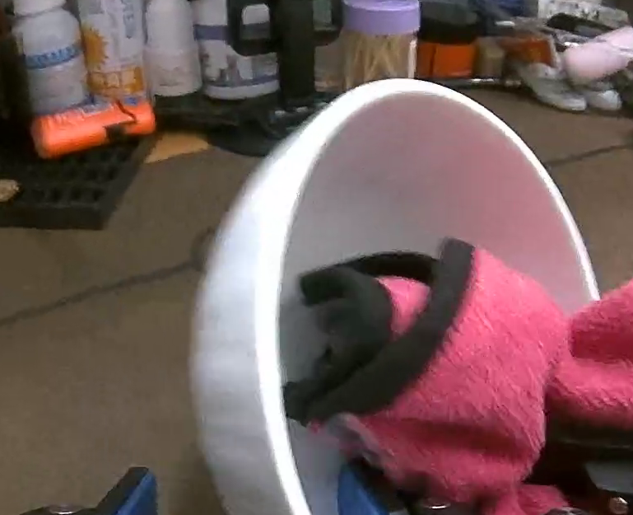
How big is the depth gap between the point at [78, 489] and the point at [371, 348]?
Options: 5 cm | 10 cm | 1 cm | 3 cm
5 cm
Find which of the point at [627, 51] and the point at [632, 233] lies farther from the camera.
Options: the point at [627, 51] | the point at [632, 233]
the point at [627, 51]
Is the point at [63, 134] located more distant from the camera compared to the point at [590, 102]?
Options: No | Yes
No
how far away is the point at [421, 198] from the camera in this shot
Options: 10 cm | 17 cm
17 cm
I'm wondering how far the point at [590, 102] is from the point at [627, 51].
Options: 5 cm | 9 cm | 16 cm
5 cm
